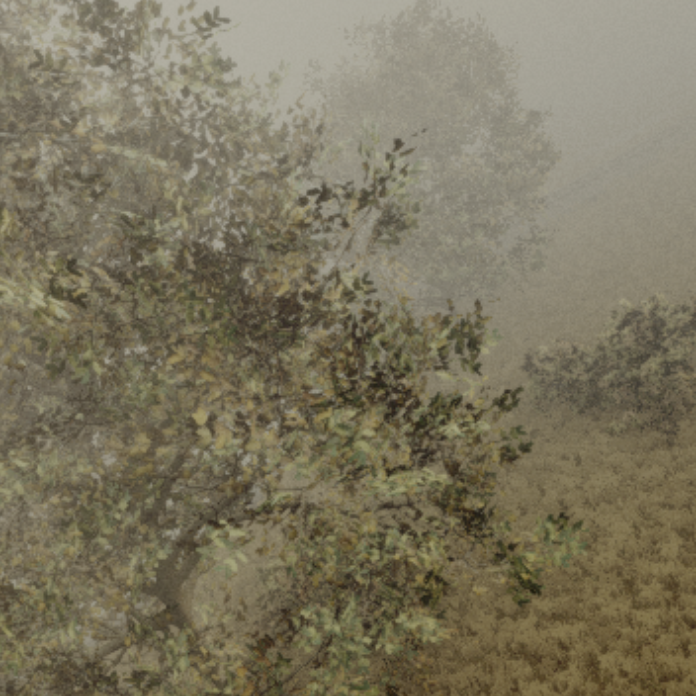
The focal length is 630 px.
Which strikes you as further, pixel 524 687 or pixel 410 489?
pixel 524 687

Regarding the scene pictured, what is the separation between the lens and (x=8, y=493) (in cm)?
751

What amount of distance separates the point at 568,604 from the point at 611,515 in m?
2.95

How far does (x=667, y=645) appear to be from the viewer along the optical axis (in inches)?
502

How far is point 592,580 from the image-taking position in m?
14.8

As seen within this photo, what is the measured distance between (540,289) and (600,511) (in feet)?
55.5

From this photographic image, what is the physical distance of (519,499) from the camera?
1796 centimetres

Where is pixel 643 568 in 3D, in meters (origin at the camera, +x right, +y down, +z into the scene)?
(6.20, 4.72, 14.31)

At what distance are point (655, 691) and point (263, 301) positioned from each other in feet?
34.9

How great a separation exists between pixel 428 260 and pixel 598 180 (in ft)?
92.2

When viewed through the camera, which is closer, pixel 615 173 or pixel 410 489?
pixel 410 489

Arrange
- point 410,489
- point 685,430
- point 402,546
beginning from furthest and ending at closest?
point 685,430, point 402,546, point 410,489

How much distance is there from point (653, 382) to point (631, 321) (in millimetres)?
2011

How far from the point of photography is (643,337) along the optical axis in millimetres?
18276

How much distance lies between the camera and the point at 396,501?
20576mm

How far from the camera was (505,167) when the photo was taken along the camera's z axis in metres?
24.5

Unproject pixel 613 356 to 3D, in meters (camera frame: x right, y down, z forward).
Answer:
(7.28, 0.26, 18.67)

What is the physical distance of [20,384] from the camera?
9192 mm

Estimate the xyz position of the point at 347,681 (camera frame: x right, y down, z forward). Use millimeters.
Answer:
(-76, 5714, 10855)

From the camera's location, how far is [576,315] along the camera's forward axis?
93.4 ft

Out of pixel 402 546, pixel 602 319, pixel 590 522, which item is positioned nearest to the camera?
pixel 402 546

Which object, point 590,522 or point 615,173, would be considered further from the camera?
point 615,173
